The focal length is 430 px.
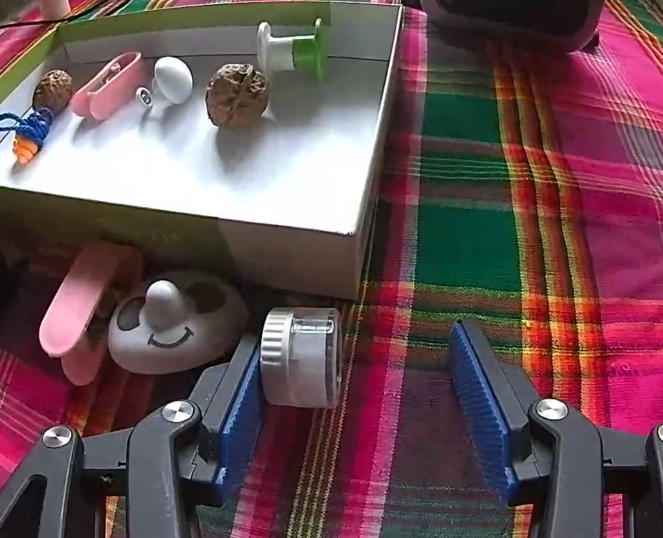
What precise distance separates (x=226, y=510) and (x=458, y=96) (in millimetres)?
200

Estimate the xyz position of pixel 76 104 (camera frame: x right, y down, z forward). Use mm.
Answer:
(-144, -86, 192)

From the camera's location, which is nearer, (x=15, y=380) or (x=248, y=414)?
(x=248, y=414)

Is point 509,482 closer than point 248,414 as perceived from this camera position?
Yes

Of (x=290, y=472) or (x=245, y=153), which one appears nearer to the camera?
(x=290, y=472)

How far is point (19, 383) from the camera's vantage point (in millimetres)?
124

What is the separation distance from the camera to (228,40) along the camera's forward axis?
21.3 cm

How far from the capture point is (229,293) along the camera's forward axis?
0.412 feet

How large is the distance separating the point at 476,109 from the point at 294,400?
157mm

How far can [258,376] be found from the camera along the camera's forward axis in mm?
102

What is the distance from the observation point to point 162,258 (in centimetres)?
13.5

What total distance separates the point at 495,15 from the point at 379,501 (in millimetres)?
244

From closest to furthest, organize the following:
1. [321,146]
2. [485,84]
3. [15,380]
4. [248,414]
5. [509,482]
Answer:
1. [509,482]
2. [248,414]
3. [15,380]
4. [321,146]
5. [485,84]

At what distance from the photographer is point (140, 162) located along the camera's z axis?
17.8cm

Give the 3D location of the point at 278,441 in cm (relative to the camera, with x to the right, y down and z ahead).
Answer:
(-1.6, 5.0, 11.4)

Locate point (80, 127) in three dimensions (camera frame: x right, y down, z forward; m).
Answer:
(-0.142, -0.075, 0.199)

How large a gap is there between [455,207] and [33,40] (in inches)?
16.70

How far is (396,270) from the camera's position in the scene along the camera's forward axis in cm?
14.1

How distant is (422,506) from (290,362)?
0.054 metres

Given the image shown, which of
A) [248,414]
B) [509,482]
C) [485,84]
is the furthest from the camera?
[485,84]

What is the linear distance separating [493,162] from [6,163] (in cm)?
26.1

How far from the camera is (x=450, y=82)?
7.81 inches

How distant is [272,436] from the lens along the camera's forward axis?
115 millimetres
